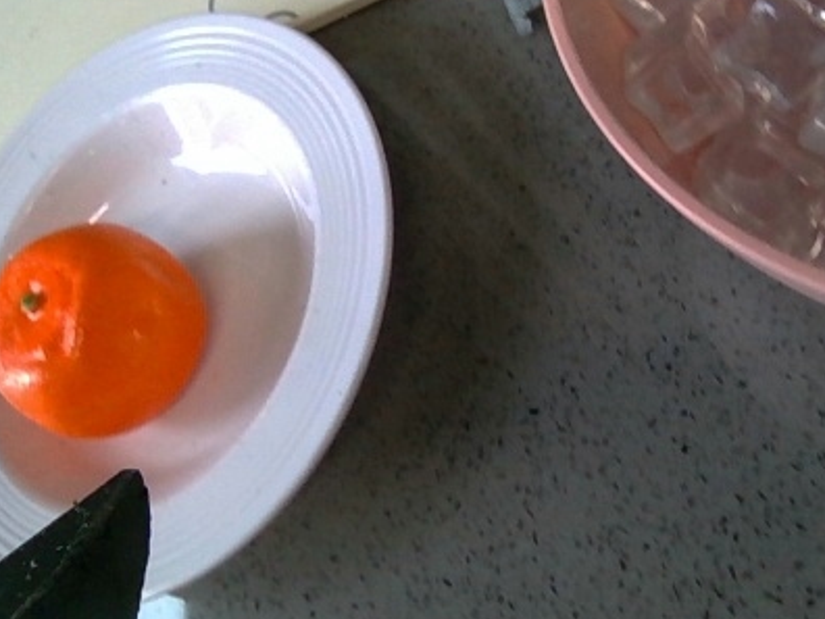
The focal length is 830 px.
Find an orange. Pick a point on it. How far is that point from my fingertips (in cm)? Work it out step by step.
Where the fingertips would meet: pixel (490, 497), depth: about 10.0 cm
Orange: pixel (94, 324), depth: about 25.6 cm
Forward = object depth - fingertip depth = 25.6 - 10.0 = 15.6 cm
Right of the fingertips: about -11.0 cm
Down from the fingertips: about -1.9 cm
Straight-line distance = sqrt(forward^2 + right^2 + down^2) = sqrt(15.6^2 + (-11.0)^2 + (-1.9)^2) = 19.2 cm
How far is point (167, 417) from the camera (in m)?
0.293
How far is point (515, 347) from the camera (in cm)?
25.0
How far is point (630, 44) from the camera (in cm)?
18.6
